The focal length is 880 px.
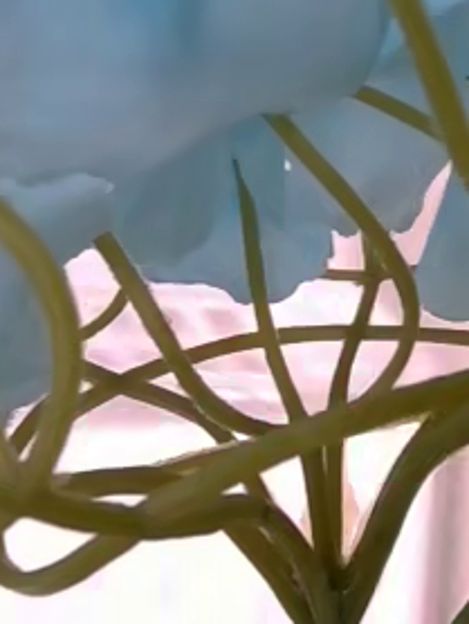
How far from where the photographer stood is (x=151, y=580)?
1.337 feet

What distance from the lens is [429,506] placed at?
15.29 inches

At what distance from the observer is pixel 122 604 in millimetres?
406

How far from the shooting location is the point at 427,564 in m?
0.379

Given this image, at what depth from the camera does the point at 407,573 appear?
379 mm

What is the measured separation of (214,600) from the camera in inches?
15.54

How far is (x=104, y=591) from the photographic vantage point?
16.19 inches
